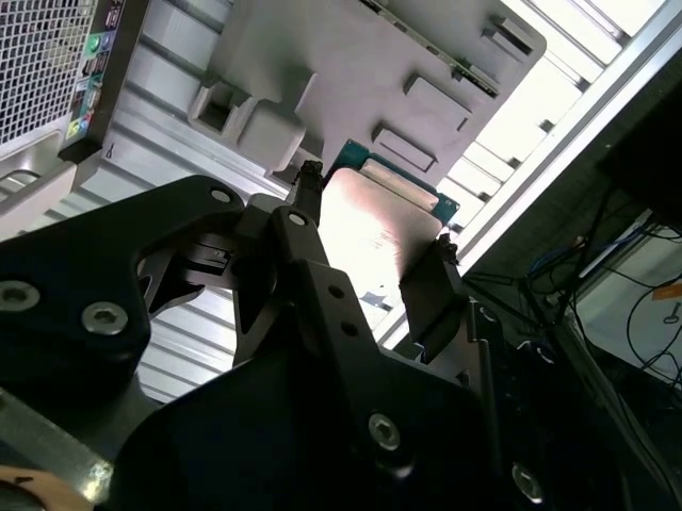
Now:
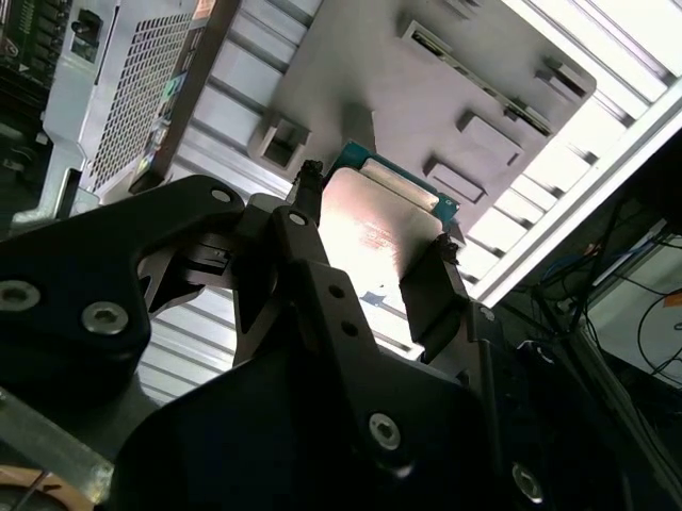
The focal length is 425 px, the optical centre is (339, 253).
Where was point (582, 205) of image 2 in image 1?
[540, 177]
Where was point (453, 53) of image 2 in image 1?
[390, 7]
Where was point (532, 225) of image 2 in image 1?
[489, 197]
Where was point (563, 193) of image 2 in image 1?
[520, 163]
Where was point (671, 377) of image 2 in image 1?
[661, 372]
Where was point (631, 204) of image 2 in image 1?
[619, 196]
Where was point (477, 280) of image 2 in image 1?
hidden
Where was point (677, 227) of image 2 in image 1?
[663, 217]
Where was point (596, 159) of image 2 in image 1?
[552, 126]
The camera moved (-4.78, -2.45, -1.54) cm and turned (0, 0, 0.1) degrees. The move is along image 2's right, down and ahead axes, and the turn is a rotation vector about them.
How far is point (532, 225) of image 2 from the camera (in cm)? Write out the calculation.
Same point in image 1: (489, 197)
Lens distortion: small
With the camera's turn undone = (489, 197) rotated by (0, 0, -0.1) degrees = (489, 197)
Parallax in x = 489 - 532 = -43 px
Pixels from centre = 489 - 339 = 150 px
Depth = (focal length · move right - pixels from centre · move ahead) / parallax = (425 · (-4.78) - 150 · (-1.54)) / (-43) = (-2031.5 - (-231)) / (-43) = -1800.5 / (-43) = 41.9 cm
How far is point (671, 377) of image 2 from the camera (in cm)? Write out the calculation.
Same point in image 1: (661, 372)
Lens distortion: small
With the camera's turn undone = (661, 372) rotated by (0, 0, -0.1) degrees = (661, 371)
Parallax in x = 661 - 671 = -10 px
Pixels from centre = 661 - 339 = 322 px
Depth = (focal length · move right - pixels from centre · move ahead) / parallax = (425 · (-4.78) - 322 · (-1.54)) / (-10) = (-2031.5 - (-495.88)) / (-10) = -1535.62 / (-10) = 153.6 cm
